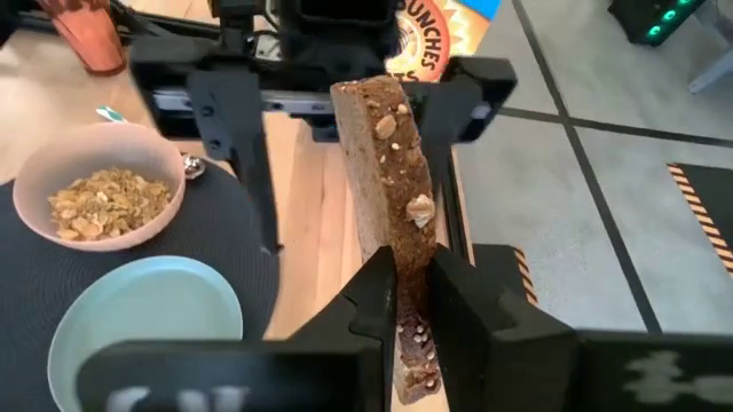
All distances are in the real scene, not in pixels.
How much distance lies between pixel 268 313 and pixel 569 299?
1502 millimetres

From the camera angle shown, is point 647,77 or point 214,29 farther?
point 647,77

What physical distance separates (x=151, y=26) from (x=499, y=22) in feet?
8.671

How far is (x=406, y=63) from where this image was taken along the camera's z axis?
1.563 feet

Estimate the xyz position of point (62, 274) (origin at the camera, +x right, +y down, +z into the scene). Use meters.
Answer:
(-0.357, 0.081, 0.433)

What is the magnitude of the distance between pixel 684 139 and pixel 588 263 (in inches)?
55.68

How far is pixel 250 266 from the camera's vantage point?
0.482 m

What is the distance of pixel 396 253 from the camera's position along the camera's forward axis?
9.7cm

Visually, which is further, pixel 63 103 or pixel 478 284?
pixel 63 103

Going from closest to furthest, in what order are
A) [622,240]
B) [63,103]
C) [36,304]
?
[36,304]
[63,103]
[622,240]

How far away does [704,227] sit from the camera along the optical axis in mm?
1969

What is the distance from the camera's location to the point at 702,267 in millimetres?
1811

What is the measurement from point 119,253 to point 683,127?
3.154 metres

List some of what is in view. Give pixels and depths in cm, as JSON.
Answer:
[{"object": "seeded toast slice", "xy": [384, 136], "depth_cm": 9.1}]

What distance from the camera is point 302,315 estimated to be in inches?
18.36

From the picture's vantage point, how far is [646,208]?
1955mm

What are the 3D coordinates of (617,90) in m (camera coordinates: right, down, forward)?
(1.712, -0.777, 2.509)

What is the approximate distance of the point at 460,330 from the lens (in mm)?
74
